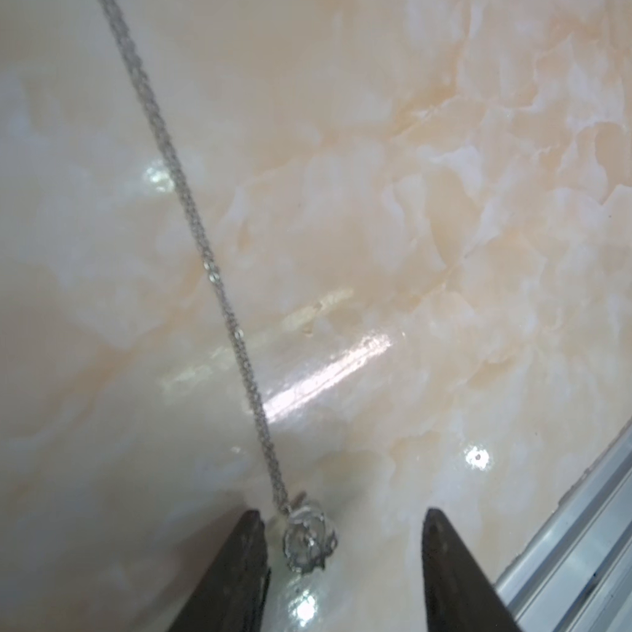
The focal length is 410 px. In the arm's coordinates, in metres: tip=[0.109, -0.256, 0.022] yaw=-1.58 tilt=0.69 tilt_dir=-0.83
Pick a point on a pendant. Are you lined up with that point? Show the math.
Pendant: pixel (308, 538)
Where the gripper would land if it went straight down: (318, 508)
Gap right in the picture ≈ -0.003 m
Gap up in the picture ≈ -0.006 m
Picture right, in the arm's axes = (cos(yaw), sin(yaw)) = (cos(-1.58), sin(-1.58)) = (-0.009, -1.000)
Picture up, in the arm's axes = (-sin(yaw), cos(yaw)) = (1.000, -0.009)
Move = gap right · picture right + gap up · picture up = -0.003 · (-0.009, -1.000) + (-0.006) · (1.000, -0.009) = (-0.006, 0.003) m
Goal = tip + move = (0.109, -0.256) + (-0.006, 0.003) = (0.103, -0.253) m
Length of the move = √((-0.006)² + 0.003²) = 0.007 m
Lined up (within 0.02 m)? 0.007 < 0.02, so yes
